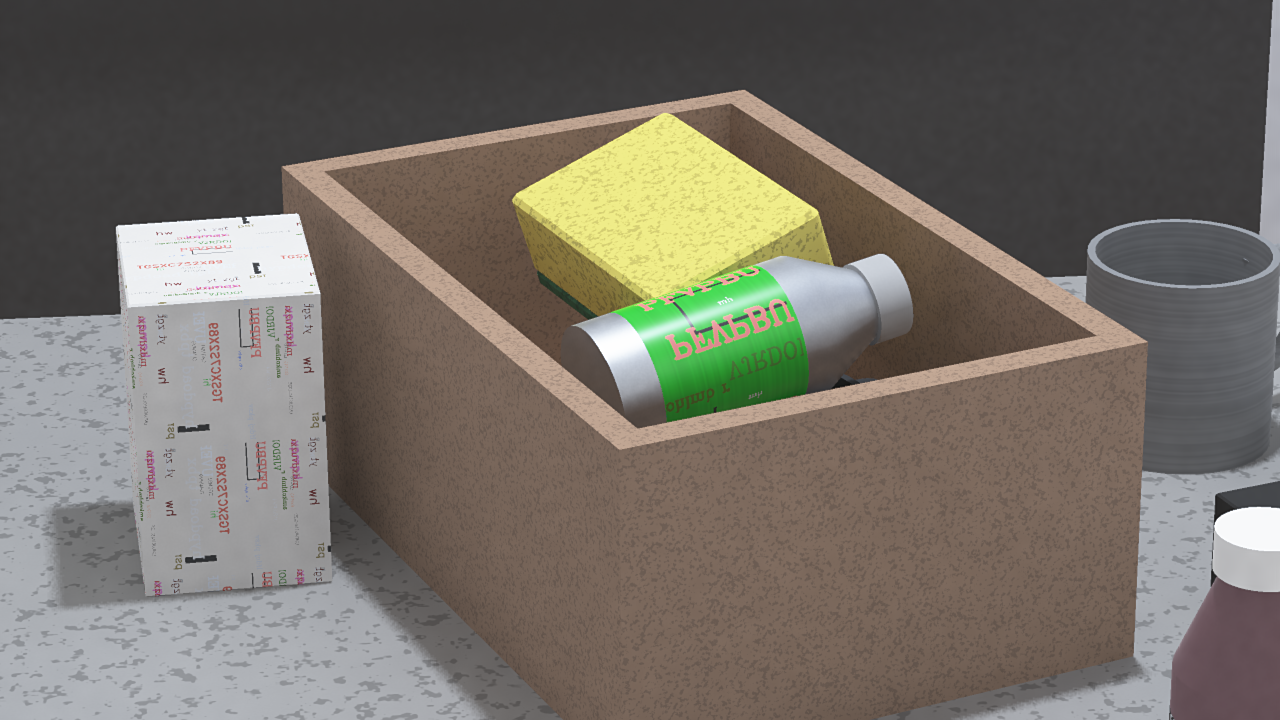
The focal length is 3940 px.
the bottle seen at (738, 338) depth (from camera): 4.4 ft
far object the point at (824, 132) vs the box seen at (225, 404): The point at (824, 132)
depth excess of the point at (907, 174) over the point at (1006, 546): 2.3 ft
the sponge seen at (658, 219) depth (from camera): 4.7 ft
the point at (19, 232) depth (from camera): 6.7 ft
Euclidean the point at (1006, 546)–the bottle seen at (738, 338): 0.4 ft
